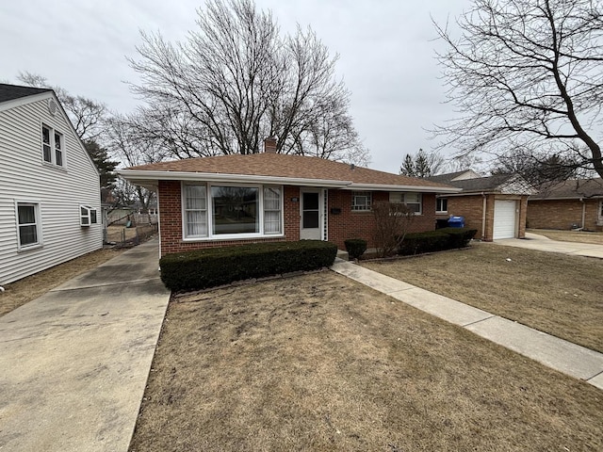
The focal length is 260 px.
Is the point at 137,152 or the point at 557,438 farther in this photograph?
the point at 137,152

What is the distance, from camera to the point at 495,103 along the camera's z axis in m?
6.63

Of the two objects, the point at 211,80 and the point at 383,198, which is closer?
the point at 383,198

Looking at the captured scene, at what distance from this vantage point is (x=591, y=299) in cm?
516

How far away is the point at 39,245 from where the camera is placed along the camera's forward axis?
306 inches

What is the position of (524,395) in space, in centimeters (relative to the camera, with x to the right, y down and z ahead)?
(214, 162, 248)

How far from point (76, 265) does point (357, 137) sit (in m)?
19.8

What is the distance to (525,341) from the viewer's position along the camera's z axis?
3482mm

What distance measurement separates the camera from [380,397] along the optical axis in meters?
2.44

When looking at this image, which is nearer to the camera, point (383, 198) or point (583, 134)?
point (583, 134)

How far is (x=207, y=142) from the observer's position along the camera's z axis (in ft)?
63.8

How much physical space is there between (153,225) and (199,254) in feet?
67.3

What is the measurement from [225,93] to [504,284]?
60.6 ft

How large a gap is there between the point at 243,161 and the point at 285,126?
11721 millimetres

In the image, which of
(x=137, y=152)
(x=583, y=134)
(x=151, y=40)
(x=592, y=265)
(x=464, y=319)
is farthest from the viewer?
(x=137, y=152)

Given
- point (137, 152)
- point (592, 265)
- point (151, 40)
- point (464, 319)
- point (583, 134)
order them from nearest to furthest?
1. point (464, 319)
2. point (583, 134)
3. point (592, 265)
4. point (151, 40)
5. point (137, 152)

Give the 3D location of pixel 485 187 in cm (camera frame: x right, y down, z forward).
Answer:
(969, -201, 1358)

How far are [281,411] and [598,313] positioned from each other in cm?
582

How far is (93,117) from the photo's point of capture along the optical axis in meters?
25.8

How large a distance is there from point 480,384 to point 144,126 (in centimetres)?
2088

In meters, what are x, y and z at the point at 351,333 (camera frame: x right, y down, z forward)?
(0.72, 1.53, 3.66)

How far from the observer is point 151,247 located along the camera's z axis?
522 inches

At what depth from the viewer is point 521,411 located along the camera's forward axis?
2.28 metres
